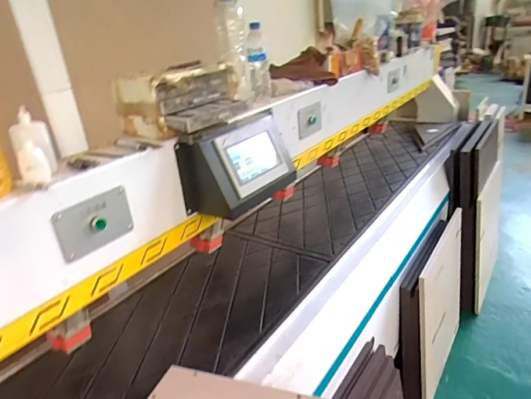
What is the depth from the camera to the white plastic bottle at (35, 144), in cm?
71.1
